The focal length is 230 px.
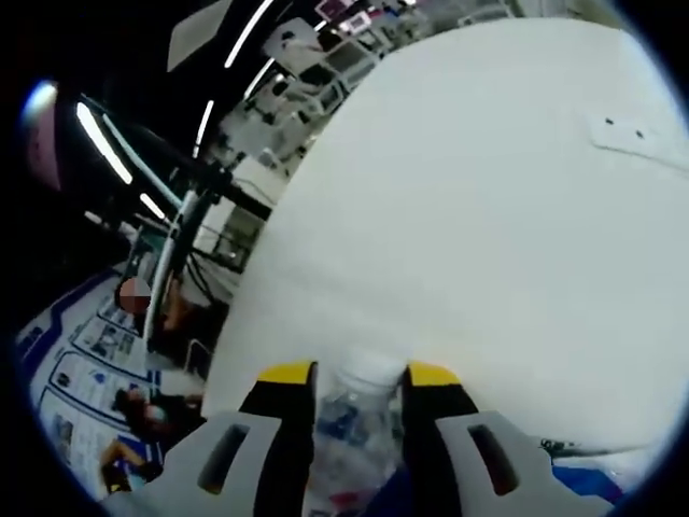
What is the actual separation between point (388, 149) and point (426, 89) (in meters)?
0.143

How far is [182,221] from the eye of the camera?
262 mm

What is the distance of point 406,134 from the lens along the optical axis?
0.237 meters

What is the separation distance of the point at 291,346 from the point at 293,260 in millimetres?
108

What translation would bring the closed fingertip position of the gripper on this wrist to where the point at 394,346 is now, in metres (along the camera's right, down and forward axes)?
(0.014, -0.001, 0.014)

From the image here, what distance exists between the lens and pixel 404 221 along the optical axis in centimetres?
18.3

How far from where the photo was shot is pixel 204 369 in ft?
4.272

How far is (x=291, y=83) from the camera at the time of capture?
1930 mm

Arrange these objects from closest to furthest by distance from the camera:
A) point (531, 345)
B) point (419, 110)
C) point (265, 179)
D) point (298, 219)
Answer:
point (531, 345) < point (419, 110) < point (298, 219) < point (265, 179)

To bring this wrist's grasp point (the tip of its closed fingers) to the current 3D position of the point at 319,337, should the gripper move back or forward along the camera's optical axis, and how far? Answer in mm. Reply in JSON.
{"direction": "forward", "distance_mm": 62}

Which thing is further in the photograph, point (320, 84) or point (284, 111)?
point (284, 111)

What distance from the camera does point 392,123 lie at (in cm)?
27.1

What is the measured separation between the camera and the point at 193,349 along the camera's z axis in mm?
1243

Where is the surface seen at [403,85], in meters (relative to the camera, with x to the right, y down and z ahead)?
(0.085, -0.321, 0.316)

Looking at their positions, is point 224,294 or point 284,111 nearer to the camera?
point 224,294

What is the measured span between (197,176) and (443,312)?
50.3 centimetres

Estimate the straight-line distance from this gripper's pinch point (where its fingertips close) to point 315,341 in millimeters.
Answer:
79

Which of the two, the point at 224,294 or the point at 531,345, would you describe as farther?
the point at 224,294

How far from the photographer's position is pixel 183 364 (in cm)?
121.9

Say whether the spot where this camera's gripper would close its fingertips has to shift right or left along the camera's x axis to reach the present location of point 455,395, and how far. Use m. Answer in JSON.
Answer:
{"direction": "right", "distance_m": 0.028}

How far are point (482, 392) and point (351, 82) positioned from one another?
2.568 m

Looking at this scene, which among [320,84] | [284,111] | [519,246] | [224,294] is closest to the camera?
[519,246]

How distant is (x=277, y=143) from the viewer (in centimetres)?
211.4

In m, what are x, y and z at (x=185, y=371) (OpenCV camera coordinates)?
(-1.242, 0.787, 1.185)

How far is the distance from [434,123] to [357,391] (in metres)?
0.263

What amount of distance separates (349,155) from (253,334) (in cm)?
28.0

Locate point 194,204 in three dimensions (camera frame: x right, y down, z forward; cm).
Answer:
(-25.3, -9.3, 28.5)
